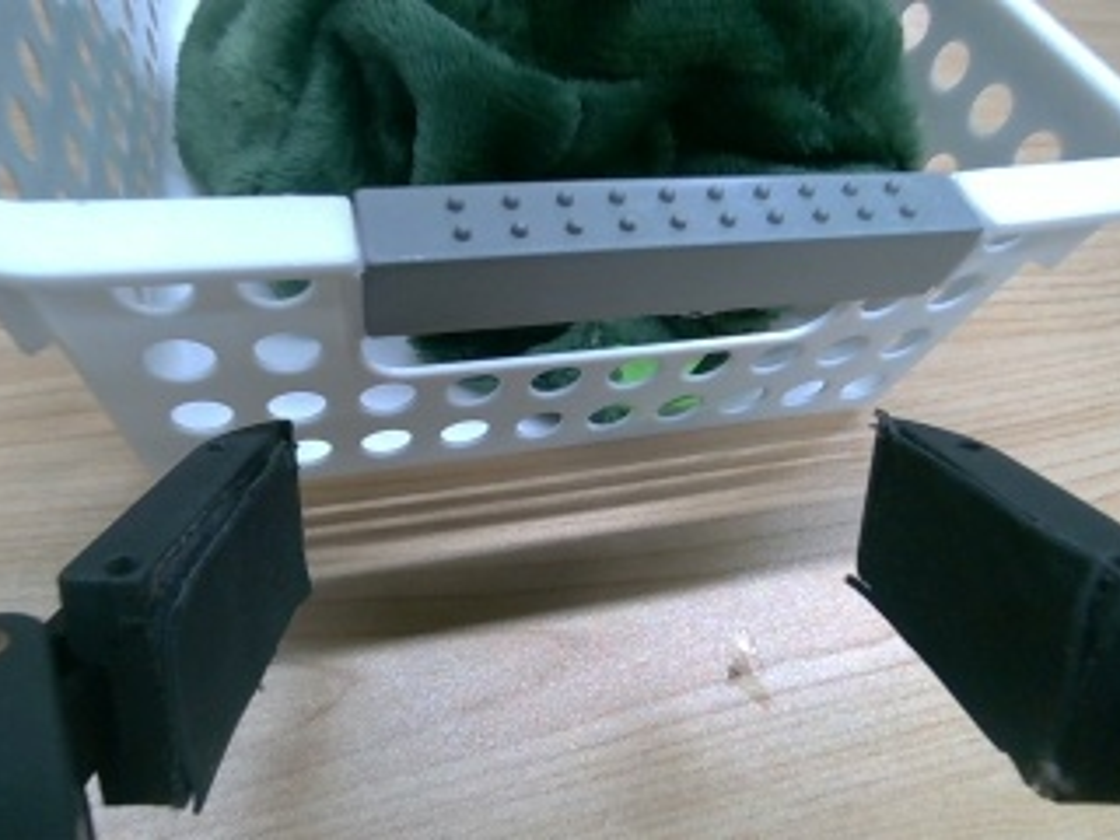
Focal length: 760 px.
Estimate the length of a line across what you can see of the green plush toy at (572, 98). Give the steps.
Actual size ≈ 15.9 cm
Edges: (176, 98), (908, 98)
Size in the image = 908 - 176 = 732 px
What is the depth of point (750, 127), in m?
0.147
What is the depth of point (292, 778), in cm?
12.0
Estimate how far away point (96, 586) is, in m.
0.061
